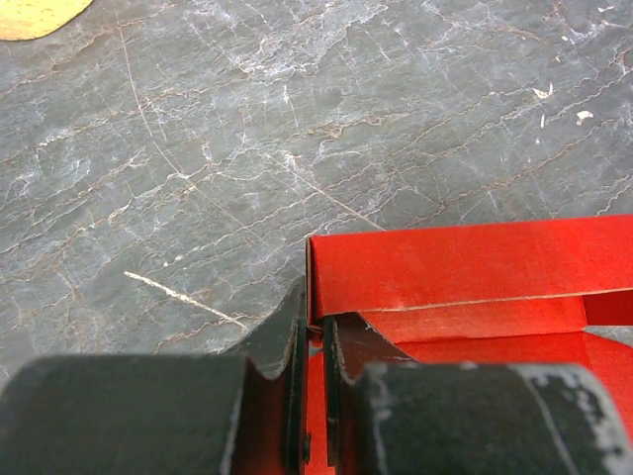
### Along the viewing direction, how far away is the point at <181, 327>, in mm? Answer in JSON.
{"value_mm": 185}

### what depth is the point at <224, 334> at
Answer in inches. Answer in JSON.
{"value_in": 7.2}

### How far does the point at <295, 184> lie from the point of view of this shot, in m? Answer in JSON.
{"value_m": 0.203}

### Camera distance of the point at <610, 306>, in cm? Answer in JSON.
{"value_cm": 16.7}

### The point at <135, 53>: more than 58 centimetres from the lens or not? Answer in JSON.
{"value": false}

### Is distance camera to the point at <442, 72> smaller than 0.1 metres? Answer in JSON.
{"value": false}

